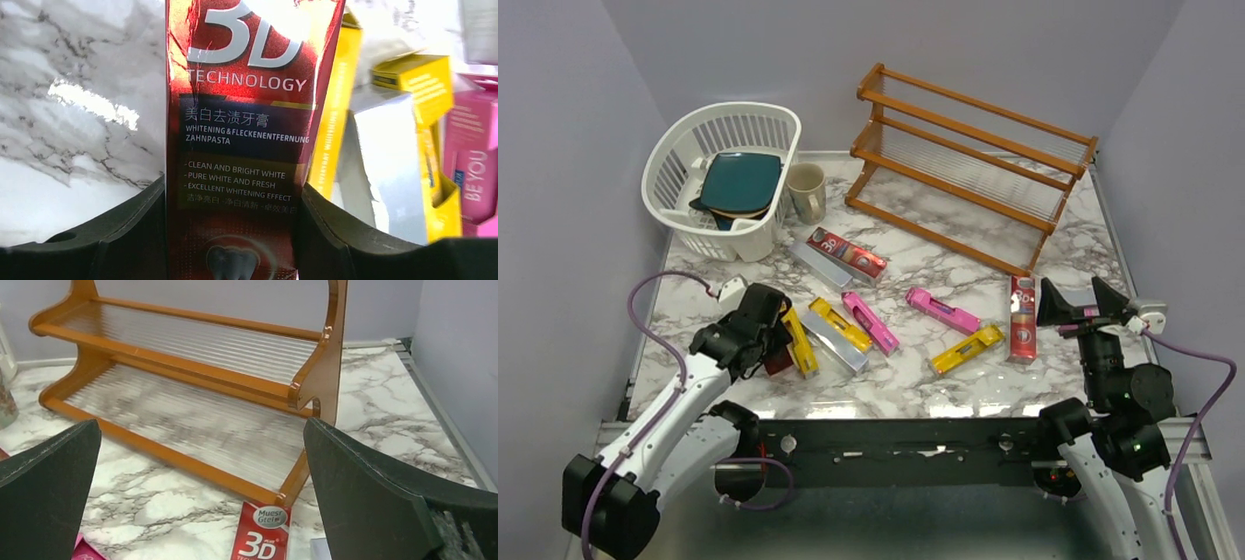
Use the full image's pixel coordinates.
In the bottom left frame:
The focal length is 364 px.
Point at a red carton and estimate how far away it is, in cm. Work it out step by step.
Position in the image: (257, 555)
Edge pixels: (233, 550), (285, 556)
Apparent size = √((285 − 233)² + (556 − 550)²) = 52 px
Physical size ≈ 5.4 cm
Distance from the camera = focal length × physical size ÷ apparent size = 364 × 5.4 ÷ 52 = 37.8 cm
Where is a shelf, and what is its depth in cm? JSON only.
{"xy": [195, 341], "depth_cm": 52.7}
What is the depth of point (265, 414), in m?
0.60
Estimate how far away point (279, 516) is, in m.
0.40
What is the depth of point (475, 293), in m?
0.52
